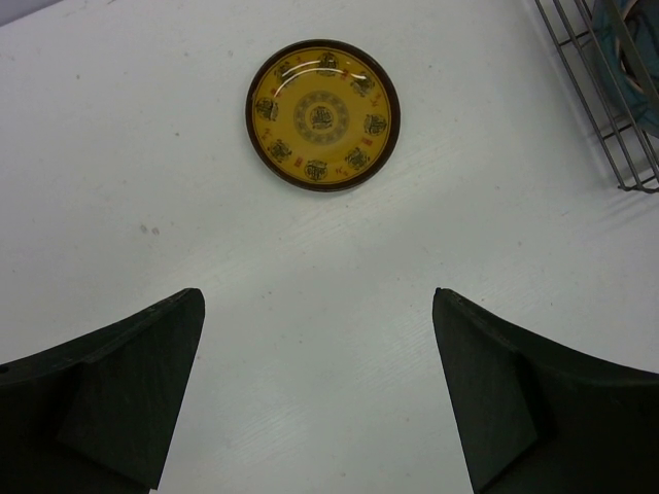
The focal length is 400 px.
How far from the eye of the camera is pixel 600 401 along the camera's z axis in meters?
0.06

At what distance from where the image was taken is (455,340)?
0.12 m

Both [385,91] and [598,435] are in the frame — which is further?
[385,91]

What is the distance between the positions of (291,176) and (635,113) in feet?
1.13

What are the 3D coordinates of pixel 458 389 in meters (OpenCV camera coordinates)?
(0.038, 0.041, 0.121)

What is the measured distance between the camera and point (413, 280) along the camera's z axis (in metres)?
0.42

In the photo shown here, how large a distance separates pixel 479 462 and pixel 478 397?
1.7cm

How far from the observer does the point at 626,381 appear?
0.06 metres

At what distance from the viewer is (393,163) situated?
1.372 feet

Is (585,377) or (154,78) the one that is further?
(154,78)

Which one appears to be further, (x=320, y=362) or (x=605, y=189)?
(x=605, y=189)

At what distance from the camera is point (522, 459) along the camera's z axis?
0.265ft

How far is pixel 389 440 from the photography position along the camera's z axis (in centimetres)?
41.4

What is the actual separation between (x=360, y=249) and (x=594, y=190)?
0.27 meters

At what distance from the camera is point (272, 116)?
39.4 cm

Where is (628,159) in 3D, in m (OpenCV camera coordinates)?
(0.319, -0.100, 0.428)

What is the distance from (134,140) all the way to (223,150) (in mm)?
87

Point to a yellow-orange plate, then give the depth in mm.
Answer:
(322, 114), 402 mm
